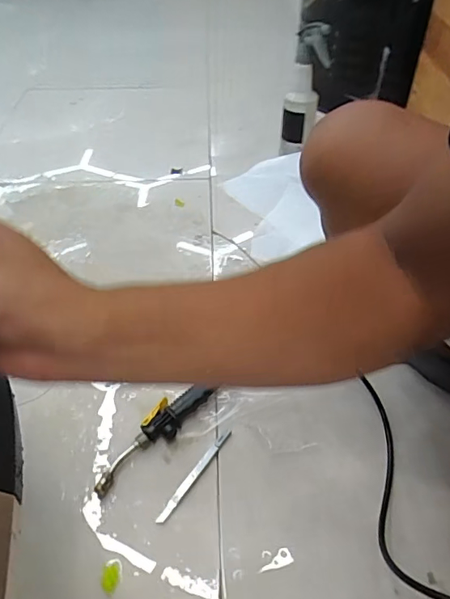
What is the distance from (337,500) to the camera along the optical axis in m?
0.61

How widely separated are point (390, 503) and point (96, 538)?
1.233 feet

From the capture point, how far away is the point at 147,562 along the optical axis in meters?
0.56

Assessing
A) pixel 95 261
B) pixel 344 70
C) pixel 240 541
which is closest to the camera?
pixel 240 541

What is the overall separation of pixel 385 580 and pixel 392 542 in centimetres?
5.0

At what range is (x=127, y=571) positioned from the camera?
0.56 metres

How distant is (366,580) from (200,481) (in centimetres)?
23.2

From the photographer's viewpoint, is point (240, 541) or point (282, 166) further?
point (282, 166)

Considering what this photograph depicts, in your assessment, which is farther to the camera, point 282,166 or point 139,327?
point 282,166

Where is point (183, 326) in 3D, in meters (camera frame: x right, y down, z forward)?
(-0.024, 0.016, 0.280)

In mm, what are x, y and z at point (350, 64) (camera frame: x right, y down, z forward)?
(319, -599, 1243)

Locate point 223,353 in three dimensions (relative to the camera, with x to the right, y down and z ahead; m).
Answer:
(-0.001, 0.033, 0.288)

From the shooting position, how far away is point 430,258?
1.011 ft

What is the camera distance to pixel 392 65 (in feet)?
4.06

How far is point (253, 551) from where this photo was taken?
57.2 centimetres

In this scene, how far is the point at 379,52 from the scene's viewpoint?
121.4 cm

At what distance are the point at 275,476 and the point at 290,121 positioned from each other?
0.79 m

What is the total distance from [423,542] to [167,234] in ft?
2.38

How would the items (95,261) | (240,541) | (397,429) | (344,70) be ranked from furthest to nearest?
(344,70) → (95,261) → (397,429) → (240,541)

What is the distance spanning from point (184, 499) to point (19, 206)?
31.02 inches

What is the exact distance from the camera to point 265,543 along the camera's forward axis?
578 mm

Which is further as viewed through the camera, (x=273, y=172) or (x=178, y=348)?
(x=273, y=172)

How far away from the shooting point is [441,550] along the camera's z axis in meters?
0.56
